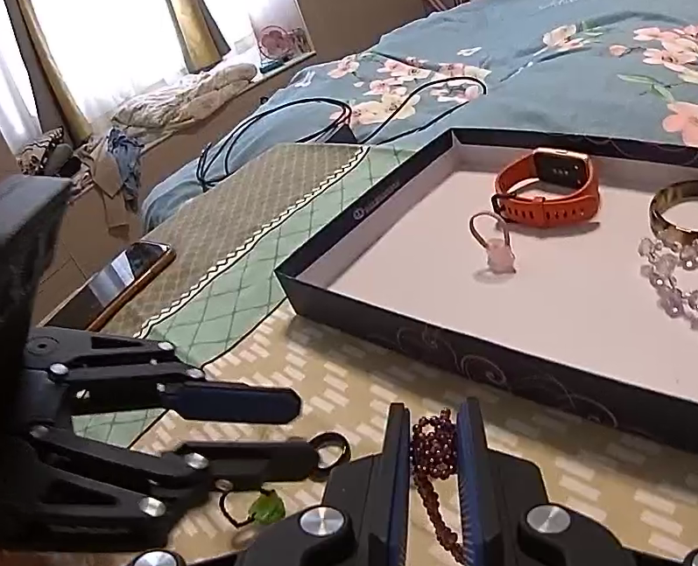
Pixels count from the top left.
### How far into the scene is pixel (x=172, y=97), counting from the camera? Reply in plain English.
Looking through the camera, pixel (x=172, y=97) is about 2152 mm away.

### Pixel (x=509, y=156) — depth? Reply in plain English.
The estimated depth of pixel (x=509, y=156) from the camera is 368 mm.

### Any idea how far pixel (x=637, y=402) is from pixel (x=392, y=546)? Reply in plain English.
Measured in 3D, the distance from pixel (x=637, y=402) to pixel (x=392, y=546) is 130 mm.

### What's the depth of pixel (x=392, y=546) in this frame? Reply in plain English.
The z-distance from the camera to pixel (x=392, y=546) is 78 mm.

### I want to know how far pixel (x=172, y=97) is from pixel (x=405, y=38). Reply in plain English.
Measured in 3D, the distance from pixel (x=172, y=97) to pixel (x=405, y=38) is 1306 mm.

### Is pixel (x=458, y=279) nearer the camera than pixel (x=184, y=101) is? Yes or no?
Yes

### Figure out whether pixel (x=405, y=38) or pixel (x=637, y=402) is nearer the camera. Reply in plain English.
For pixel (x=637, y=402) versus pixel (x=405, y=38), closer to the camera is pixel (x=637, y=402).

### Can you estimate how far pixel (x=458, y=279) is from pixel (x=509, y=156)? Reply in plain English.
Pixel (x=458, y=279) lies at a distance from pixel (x=509, y=156) of about 126 mm.

